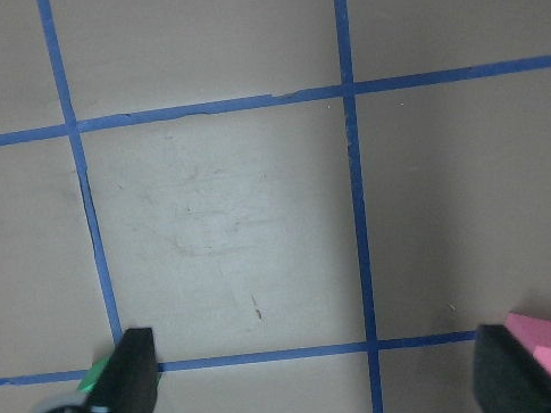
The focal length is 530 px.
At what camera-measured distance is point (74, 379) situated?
51.9cm

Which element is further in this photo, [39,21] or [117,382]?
[39,21]

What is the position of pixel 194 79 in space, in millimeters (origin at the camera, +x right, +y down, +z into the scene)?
(-67, -106, 443)

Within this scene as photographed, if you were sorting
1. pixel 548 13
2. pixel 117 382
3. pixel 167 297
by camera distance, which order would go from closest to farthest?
pixel 117 382, pixel 548 13, pixel 167 297

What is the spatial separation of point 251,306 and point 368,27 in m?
0.26

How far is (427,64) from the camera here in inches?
17.02

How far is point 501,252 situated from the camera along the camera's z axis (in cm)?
47.0

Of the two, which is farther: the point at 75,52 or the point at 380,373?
the point at 380,373

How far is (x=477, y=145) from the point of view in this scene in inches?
17.60

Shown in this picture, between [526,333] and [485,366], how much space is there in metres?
0.36

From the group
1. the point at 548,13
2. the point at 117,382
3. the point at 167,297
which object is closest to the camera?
the point at 117,382

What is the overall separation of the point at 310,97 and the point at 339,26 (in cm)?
6.0

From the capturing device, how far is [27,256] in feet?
1.60

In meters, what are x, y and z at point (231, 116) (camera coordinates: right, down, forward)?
(-0.037, -0.076, 0.449)

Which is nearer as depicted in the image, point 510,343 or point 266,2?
point 510,343

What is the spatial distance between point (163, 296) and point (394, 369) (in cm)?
22.8

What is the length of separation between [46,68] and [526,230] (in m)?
0.43

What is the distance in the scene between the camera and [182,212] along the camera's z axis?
1.550 ft

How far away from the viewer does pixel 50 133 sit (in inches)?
18.07

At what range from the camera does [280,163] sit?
0.46 m

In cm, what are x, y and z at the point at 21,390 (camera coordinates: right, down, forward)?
(-25.1, 18.2, 52.4)

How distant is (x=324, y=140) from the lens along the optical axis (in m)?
0.45

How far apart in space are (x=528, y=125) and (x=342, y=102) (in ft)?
0.51
